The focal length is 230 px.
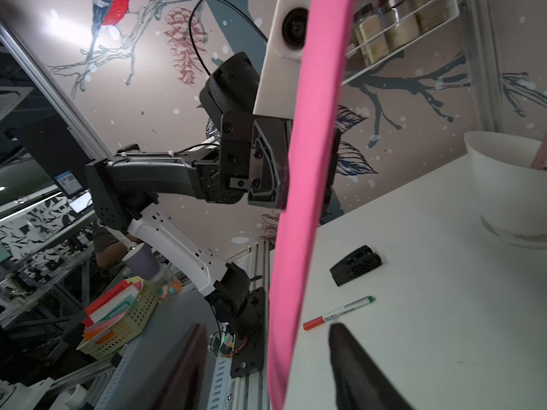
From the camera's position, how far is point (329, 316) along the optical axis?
0.449 meters

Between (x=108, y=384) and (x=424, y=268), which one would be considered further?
(x=108, y=384)

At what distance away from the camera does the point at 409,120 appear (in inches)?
26.66

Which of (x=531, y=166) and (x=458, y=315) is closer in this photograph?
(x=458, y=315)

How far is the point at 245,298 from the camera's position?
0.507 metres

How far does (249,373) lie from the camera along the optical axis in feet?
1.444

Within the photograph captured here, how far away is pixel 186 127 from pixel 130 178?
0.374 metres

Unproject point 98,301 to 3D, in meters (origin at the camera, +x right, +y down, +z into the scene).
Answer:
(-0.583, 0.300, 0.747)

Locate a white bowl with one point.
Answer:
[521, 199]

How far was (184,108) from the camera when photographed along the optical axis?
25.56 inches

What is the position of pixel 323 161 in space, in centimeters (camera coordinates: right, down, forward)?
(1.3, -1.1, 6.3)

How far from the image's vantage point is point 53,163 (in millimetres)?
693

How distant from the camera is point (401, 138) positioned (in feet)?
2.287

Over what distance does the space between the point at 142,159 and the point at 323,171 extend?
1.119 feet

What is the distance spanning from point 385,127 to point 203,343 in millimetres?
739

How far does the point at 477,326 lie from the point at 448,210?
26.1 cm

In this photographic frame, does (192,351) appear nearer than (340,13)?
No

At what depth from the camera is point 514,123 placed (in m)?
0.624
